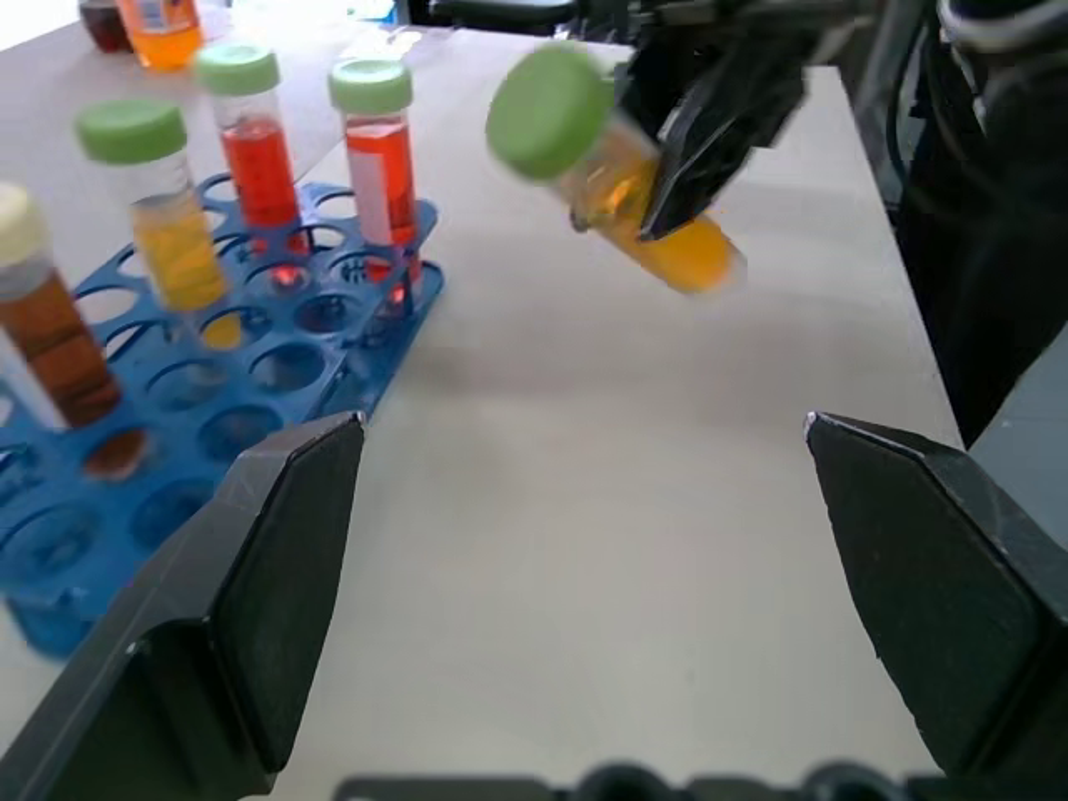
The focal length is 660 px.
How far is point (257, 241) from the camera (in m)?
0.312
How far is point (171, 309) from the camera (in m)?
0.272
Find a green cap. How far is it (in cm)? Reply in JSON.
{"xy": [551, 109], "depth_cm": 18.4}
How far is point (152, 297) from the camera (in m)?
0.278
